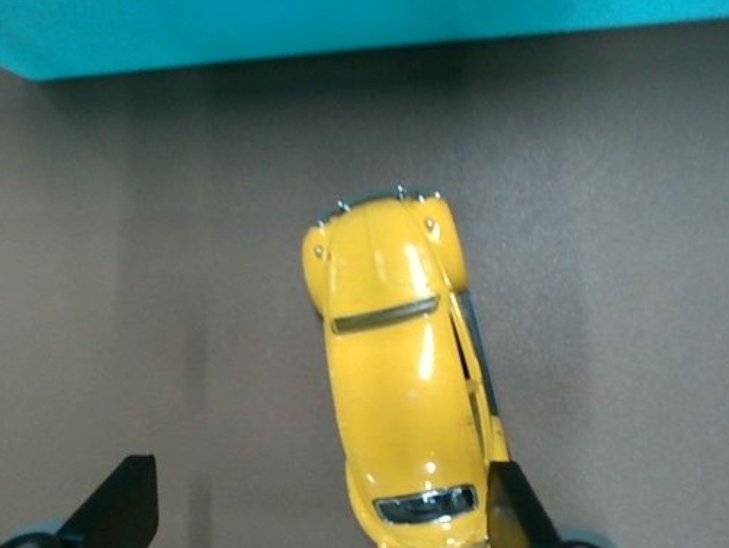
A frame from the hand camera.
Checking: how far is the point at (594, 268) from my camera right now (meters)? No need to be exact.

It's roughly 0.17 meters from the lens.

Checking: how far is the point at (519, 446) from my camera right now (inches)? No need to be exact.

It's 7 inches away.

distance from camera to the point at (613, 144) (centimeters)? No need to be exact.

18 centimeters, roughly.

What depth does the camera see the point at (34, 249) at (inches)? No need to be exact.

8 inches.

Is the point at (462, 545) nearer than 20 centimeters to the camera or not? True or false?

True

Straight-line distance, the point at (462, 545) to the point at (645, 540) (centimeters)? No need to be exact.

Looks like 5 centimeters.

